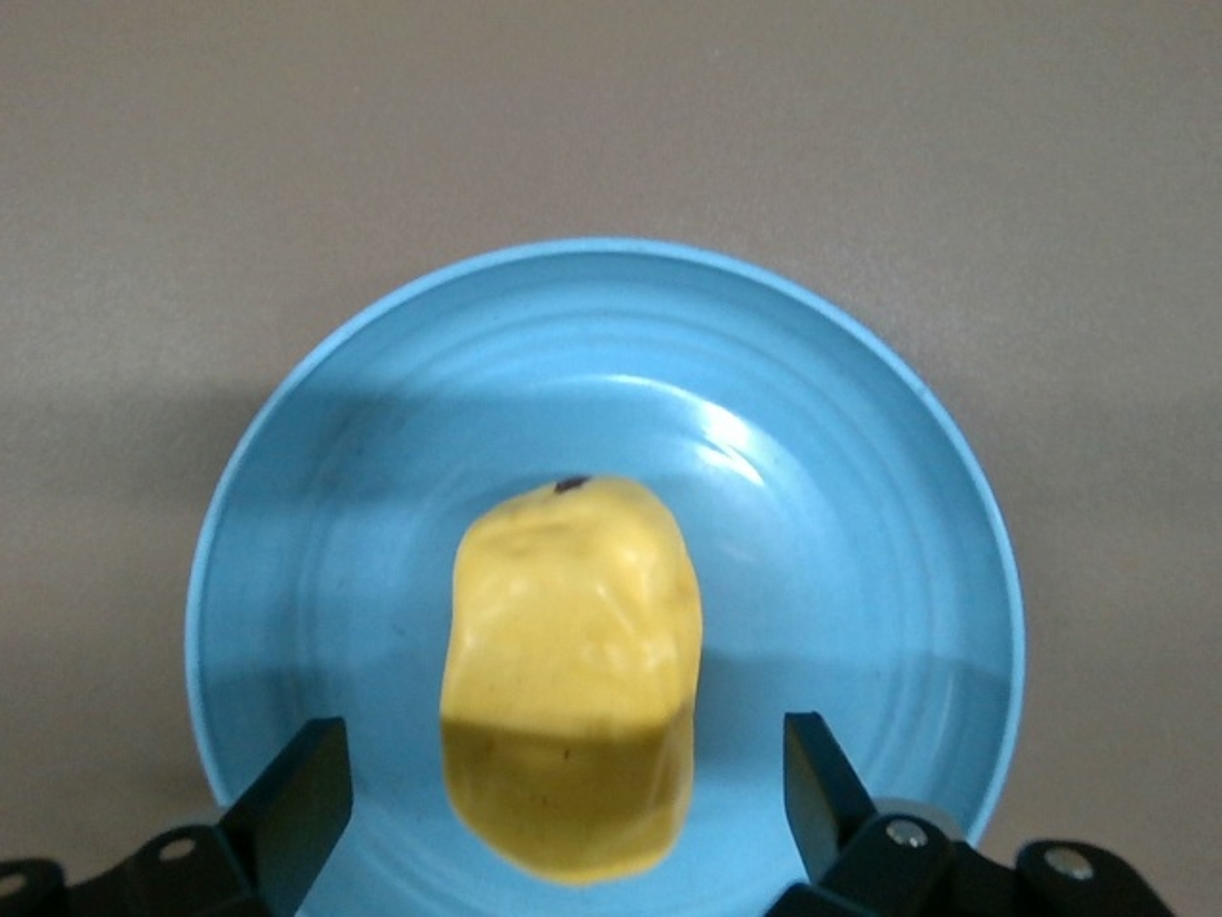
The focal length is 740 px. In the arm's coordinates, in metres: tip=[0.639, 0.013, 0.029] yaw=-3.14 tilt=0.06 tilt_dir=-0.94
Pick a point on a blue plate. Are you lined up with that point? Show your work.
Blue plate: pixel (673, 367)
Going straight down, the gripper lands at: (566, 730)
Gap right in the image ≈ 0.025 m
Gap up in the image ≈ 0.081 m
Image right, in the arm's axes = (cos(yaw), sin(yaw)) = (cos(-3.14), sin(-3.14)) = (-1.000, -0.002)
Image up, in the arm's axes = (-sin(yaw), cos(yaw)) = (0.002, -1.000)
Move = gap right × image right + gap up × image up = 0.025 × (-1.000, -0.002) + 0.081 × (0.002, -1.000) = (-0.025, -0.081) m
Target = tip + move = (0.639, 0.013) + (-0.025, -0.081) = (0.614, -0.068) m
Distance to move = √((-0.025)² + (-0.081)²) = 0.085 m
Lined up (within 0.02 m)? 0.085 ≥ 0.02, so no
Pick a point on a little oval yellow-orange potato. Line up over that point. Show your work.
Little oval yellow-orange potato: pixel (575, 631)
Going straight down, the gripper lands at: (566, 730)
Gap right in the image ≈ 0.004 m
Gap up in the image ≈ 0.027 m
Image right, in the arm's axes = (cos(yaw), sin(yaw)) = (cos(-3.14), sin(-3.14)) = (-1.000, -0.002)
Image up, in the arm's axes = (-sin(yaw), cos(yaw)) = (0.002, -1.000)
Move = gap right × image right + gap up × image up = 0.004 × (-1.000, -0.002) + 0.027 × (0.002, -1.000) = (-0.004, -0.027) m
Target = tip + move = (0.639, 0.013) + (-0.004, -0.027) = (0.635, -0.014) m
Distance to move = √((-0.004)² + (-0.027)²) = 0.027 m
Already lined up (within 0.02 m)? 0.027 ≥ 0.02, so no
